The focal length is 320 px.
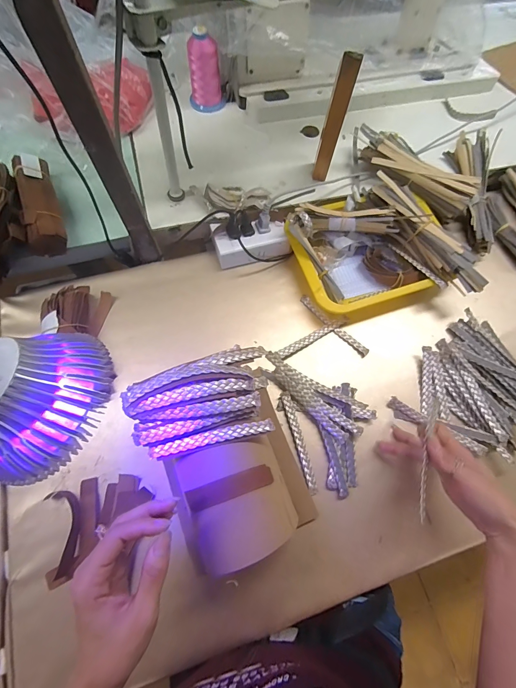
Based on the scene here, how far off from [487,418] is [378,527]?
0.208 m

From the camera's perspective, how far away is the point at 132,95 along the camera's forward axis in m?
0.567

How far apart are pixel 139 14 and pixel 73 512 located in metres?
0.556

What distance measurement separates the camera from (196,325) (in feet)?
1.620

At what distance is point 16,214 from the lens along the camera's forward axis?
45.8 centimetres

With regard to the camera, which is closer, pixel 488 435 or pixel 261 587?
pixel 261 587

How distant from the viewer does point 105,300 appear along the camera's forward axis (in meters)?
0.490

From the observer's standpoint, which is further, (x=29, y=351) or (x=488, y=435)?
(x=488, y=435)

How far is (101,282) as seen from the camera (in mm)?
502

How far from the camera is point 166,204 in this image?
0.526m

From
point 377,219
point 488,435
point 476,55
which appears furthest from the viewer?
point 476,55

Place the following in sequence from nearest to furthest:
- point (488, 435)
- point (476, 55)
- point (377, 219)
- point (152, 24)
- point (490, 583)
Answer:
point (490, 583)
point (152, 24)
point (488, 435)
point (377, 219)
point (476, 55)

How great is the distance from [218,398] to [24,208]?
40.9 cm

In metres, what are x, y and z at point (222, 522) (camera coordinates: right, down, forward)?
(-0.034, 0.169, 0.296)

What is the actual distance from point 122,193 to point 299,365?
32.9 cm

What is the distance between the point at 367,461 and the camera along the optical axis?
0.420 metres

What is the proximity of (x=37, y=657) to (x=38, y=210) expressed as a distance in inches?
21.28

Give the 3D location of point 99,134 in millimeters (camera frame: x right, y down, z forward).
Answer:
(-166, -220, 338)

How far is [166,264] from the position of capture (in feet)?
1.739

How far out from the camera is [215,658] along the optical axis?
342 mm

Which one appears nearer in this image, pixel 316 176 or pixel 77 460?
pixel 77 460

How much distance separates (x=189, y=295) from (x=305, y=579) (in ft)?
1.374

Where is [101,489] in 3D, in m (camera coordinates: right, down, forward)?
(-0.196, 0.183, 0.398)
